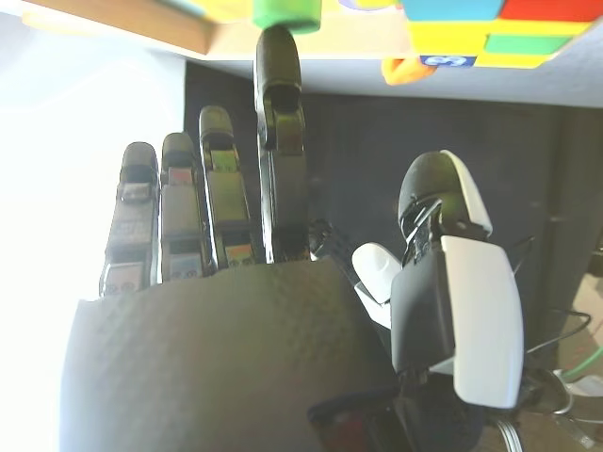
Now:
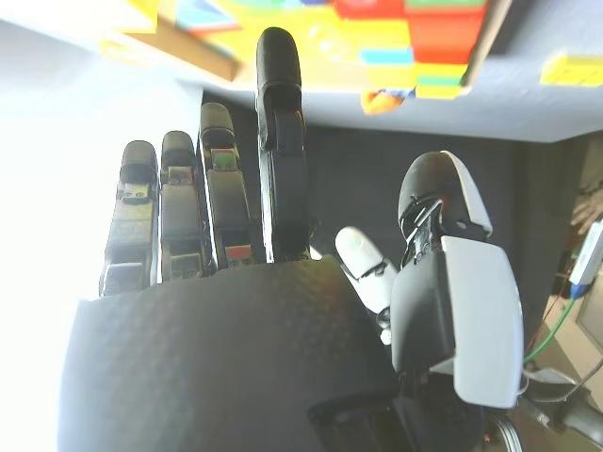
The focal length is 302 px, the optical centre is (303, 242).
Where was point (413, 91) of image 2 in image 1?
[471, 60]
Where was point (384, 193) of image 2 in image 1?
[404, 170]
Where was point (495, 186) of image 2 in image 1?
[531, 159]
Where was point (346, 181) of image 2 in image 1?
[360, 157]
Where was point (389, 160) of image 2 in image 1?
[410, 132]
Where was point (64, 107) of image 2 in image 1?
[12, 97]
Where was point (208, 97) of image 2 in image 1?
[195, 68]
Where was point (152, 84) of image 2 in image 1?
[121, 58]
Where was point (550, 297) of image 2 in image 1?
[584, 278]
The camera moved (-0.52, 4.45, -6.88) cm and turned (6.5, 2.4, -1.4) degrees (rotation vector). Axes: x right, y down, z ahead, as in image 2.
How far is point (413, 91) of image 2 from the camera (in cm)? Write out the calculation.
In image 1: (471, 60)
Lens distortion: too large to triangulate
Depth by eye ≈ 22.6 cm
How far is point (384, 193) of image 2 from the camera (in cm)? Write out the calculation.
In image 1: (404, 170)
Lens distortion: small
With the camera's turn undone = (404, 170) rotated by (-6.5, -2.4, 1.4) degrees = (390, 208)
Shift in y = 208 − 193 = 15 px
Pixels from centre = 208 − 242 = -34 px
Depth = (focal length × move down − pixels from centre × move ahead) / shift = (302 × 4.45 − (-34) × (-6.88)) / 15 = (1343.9 − 233.92) / 15 = 1109.98 / 15 = 74.0 cm
